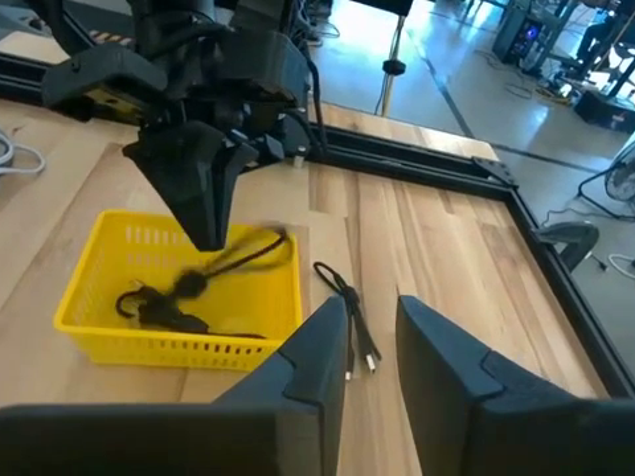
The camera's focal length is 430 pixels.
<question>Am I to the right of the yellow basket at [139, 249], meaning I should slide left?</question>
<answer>Yep</answer>
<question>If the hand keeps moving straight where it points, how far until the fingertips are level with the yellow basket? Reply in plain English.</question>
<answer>The approach depth from the fingertips to the yellow basket is about 229 millimeters.</answer>
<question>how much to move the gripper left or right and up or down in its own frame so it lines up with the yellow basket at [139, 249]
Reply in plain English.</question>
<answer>To line the gripper up with the yellow basket at [139, 249] in its own frame, it should move 169 millimeters left and 74 millimeters down.</answer>
